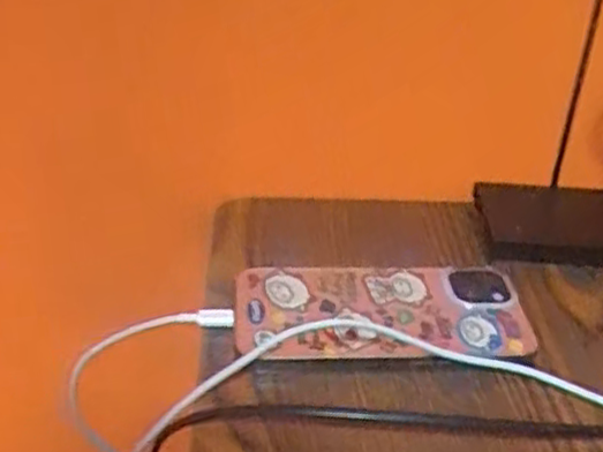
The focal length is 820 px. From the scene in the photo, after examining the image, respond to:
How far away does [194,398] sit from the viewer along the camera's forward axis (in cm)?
35.0

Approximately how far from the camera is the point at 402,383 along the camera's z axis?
14.36 inches

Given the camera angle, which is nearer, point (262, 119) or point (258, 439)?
point (258, 439)

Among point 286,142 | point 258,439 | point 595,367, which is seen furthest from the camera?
point 286,142

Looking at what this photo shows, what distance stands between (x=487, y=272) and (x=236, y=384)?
0.452 ft

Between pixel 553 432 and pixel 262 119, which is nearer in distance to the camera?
pixel 553 432

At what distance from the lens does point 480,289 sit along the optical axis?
0.402 metres

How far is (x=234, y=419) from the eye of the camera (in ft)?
1.137

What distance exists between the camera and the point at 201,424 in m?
0.346

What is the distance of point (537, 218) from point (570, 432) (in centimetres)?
14.6

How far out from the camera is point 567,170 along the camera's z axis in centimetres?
48.2

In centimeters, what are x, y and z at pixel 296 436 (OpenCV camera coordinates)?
(-0.2, 8.7, 34.0)

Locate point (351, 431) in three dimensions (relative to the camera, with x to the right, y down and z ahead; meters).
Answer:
(0.021, 0.085, 0.339)

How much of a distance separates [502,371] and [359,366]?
0.215ft

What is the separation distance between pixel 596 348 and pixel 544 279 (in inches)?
1.81

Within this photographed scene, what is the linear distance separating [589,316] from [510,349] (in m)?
0.057

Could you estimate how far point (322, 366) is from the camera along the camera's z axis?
369 mm

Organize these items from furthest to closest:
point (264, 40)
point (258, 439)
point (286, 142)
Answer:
point (286, 142) > point (258, 439) > point (264, 40)

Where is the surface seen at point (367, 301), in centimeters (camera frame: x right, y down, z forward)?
(3.1, 3.6, 39.1)

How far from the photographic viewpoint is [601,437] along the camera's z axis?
343 mm

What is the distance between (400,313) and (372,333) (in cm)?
2.3

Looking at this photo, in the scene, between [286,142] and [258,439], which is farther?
[286,142]

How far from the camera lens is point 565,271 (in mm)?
425
